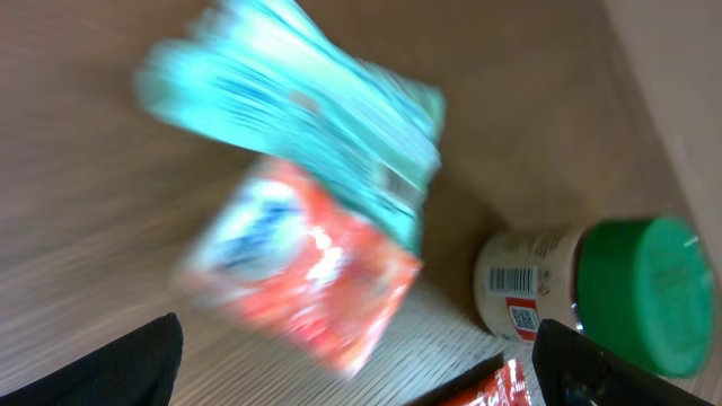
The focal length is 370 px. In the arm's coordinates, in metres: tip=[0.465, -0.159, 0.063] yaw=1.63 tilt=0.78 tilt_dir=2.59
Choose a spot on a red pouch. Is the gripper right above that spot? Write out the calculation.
Red pouch: at (295, 265)
Going straight down, the gripper lands at: (293, 315)
Gap right in the image ≈ -0.001 m
Gap up in the image ≈ 0.018 m
Image right, in the arm's axes = (cos(yaw), sin(yaw)) = (cos(1.63), sin(1.63)) = (-0.059, 0.998)
Image up, in the arm's axes = (-sin(yaw), cos(yaw)) = (-0.998, -0.059)
Move = gap right * image right + gap up * image up = -0.001 * (-0.059, 0.998) + 0.018 * (-0.998, -0.059) = (-0.018, -0.002) m
Target = tip + move = (0.465, -0.159) + (-0.018, -0.002) = (0.447, -0.161) m
Distance to move = sqrt((-0.018)^2 + (-0.002)^2) = 0.018 m
Lined up (within 0.02 m)? 0.018 < 0.02, so yes
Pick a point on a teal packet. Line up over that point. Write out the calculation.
Teal packet: at (254, 84)
Going straight down, the gripper lands at: (293, 315)
Gap right in the image ≈ -0.021 m
Gap up in the image ≈ 0.084 m
Image right, in the arm's axes = (cos(yaw), sin(yaw)) = (cos(1.63), sin(1.63)) = (-0.059, 0.998)
Image up, in the arm's axes = (-sin(yaw), cos(yaw)) = (-0.998, -0.059)
Move = gap right * image right + gap up * image up = -0.021 * (-0.059, 0.998) + 0.084 * (-0.998, -0.059) = (-0.083, -0.026) m
Target = tip + move = (0.465, -0.159) + (-0.083, -0.026) = (0.382, -0.185) m
Distance to move = sqrt((-0.083)^2 + (-0.026)^2) = 0.087 m
Lined up already (within 0.02 m)? 0.087 >= 0.02, so no
